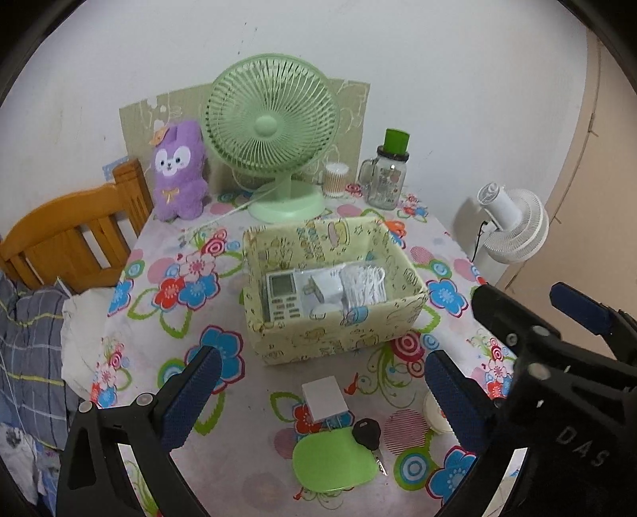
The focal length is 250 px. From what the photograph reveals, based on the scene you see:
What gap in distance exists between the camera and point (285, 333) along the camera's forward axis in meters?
0.221

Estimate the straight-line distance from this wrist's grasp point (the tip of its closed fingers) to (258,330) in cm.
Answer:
9.8

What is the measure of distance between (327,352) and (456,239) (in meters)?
0.888

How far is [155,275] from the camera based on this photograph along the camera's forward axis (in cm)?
36.9

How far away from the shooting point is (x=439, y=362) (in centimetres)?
9.5

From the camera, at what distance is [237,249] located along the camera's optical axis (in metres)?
0.424

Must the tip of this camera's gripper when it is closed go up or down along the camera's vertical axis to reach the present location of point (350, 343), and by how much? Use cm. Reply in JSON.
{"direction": "down", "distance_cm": 4.3}

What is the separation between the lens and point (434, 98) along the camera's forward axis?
0.475 metres

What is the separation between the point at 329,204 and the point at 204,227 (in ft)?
0.927

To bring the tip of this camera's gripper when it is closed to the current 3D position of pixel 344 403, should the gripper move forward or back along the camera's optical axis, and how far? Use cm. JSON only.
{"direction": "forward", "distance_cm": 11.1}

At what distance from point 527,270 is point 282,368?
140.2cm

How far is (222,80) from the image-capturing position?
0.242m

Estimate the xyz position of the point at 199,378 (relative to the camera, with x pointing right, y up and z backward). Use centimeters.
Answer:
(-5.1, -4.2, -8.6)

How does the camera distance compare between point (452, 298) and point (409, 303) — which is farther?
point (452, 298)

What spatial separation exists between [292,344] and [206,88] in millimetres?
540

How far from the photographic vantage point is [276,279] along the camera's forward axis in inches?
13.67

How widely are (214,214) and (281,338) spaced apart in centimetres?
38.9

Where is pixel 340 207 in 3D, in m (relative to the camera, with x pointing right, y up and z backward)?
(0.043, 0.162, -0.542)

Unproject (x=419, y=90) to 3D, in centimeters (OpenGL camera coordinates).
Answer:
(25.4, 48.7, -45.6)

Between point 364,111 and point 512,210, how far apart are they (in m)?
0.551

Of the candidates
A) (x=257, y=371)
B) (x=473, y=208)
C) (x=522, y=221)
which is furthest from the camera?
(x=473, y=208)

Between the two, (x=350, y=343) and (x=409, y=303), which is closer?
(x=409, y=303)

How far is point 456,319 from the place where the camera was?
13.86 inches

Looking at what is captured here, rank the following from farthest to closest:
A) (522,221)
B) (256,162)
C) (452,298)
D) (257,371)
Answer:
(522,221)
(452,298)
(256,162)
(257,371)

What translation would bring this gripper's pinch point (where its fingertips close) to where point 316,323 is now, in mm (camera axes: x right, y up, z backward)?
(-4, -7, -93)

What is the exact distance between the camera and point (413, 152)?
0.601 meters
